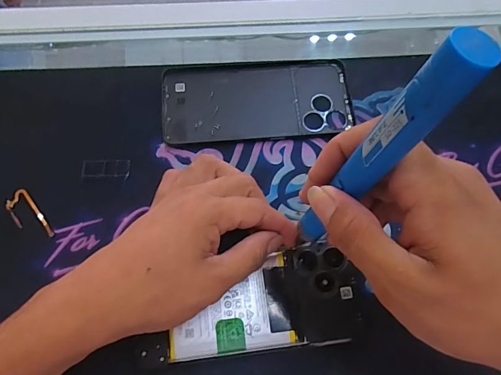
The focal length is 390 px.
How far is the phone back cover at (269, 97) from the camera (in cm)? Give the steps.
Edge pixels: (162, 107), (349, 96)
True size ≈ 16.7 cm
Size in the image = √((349 − 162)² + (107 − 96)²) = 187 px
Distance = focal length × true size ÷ size in the image = 390 × 16.7 ÷ 187 = 34.8 cm
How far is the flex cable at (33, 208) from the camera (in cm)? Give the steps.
Edge pixels: (18, 189), (51, 237)
True size ≈ 4.6 cm
Size in the image = √((51 − 18)² + (237 − 189)²) = 58 px
Distance = focal length × true size ÷ size in the image = 390 × 4.6 ÷ 58 = 30.9 cm
